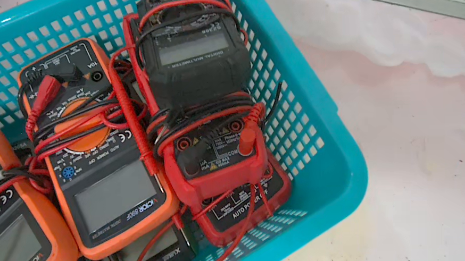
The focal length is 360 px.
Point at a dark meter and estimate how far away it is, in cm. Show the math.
Position in the image: (192, 48)
Edge pixels: (139, 52), (236, 23)
Apparent span = √((236 - 139)² + (52 - 23)²) = 101 px
Real span ≈ 7.0 cm
Depth = focal length × real span / apparent span = 360 × 7.0 / 101 = 25.0 cm
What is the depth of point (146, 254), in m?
0.300
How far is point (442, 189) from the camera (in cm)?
35.2
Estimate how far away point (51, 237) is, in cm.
24.7
